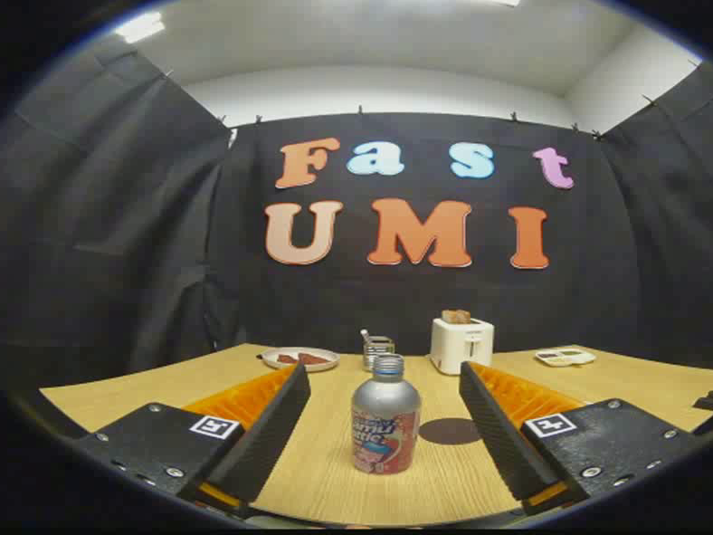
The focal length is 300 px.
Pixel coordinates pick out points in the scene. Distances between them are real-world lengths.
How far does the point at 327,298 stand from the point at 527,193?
88.8 centimetres

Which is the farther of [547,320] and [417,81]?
[417,81]

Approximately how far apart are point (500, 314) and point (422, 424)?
0.681 meters

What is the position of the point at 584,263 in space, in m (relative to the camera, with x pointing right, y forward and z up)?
(0.883, 0.866, 0.008)

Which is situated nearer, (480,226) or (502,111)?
(480,226)

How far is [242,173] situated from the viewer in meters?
0.972

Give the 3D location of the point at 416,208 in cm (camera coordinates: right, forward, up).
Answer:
(19.4, 92.6, 25.5)

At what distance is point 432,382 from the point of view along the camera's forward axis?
536 mm

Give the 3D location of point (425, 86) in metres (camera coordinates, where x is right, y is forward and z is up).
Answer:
(0.349, 1.160, 1.379)

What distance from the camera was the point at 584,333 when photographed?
0.821m

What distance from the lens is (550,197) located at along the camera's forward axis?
0.909 metres

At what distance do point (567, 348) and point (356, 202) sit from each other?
0.969m

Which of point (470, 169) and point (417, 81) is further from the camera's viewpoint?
point (417, 81)

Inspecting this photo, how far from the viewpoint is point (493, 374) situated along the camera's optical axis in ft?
0.380

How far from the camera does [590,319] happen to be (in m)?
0.828

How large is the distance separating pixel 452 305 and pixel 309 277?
1.509ft

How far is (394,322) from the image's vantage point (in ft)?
2.888

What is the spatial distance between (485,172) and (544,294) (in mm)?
642

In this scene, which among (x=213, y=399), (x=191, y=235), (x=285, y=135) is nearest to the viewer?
(x=213, y=399)

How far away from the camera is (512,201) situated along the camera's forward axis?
0.914m

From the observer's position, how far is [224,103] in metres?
1.244

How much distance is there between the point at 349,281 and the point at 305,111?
1155mm

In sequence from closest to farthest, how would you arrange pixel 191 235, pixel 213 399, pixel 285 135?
pixel 213 399, pixel 191 235, pixel 285 135
